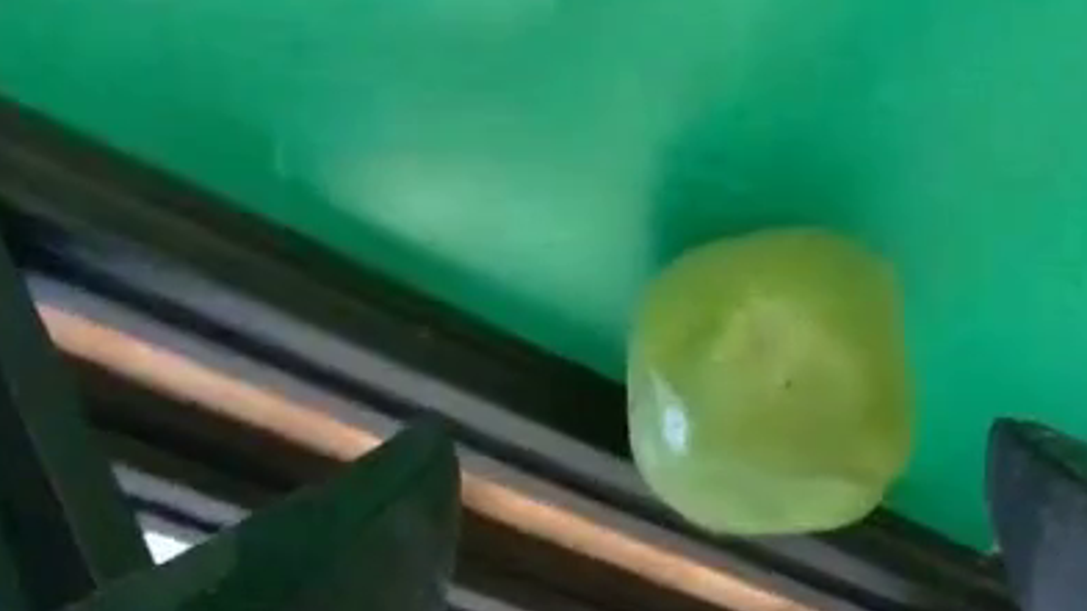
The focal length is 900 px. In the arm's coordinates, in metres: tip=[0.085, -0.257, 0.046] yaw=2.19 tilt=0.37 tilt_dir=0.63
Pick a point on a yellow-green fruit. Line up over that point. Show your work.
Yellow-green fruit: at (770, 380)
Where the gripper would land: (716, 315)
Error right in the picture ~ 0.008 m
Error up in the picture ~ -0.007 m
Picture right, in the arm's axes = (cos(yaw), sin(yaw)) = (cos(2.19), sin(2.19)) = (-0.580, 0.814)
Picture up, in the arm's axes = (-sin(yaw), cos(yaw)) = (-0.814, -0.580)
Move = error right * picture right + error up * picture up = 0.008 * (-0.580, 0.814) + (-0.007) * (-0.814, -0.580) = (0.001, 0.011) m
Target = tip + move = (0.085, -0.257) + (0.001, 0.011) = (0.086, -0.246) m
Distance to move = sqrt(0.001**2 + 0.011**2) = 0.011 m
Lined up already (within 0.02 m)? 0.011 < 0.02, so yes
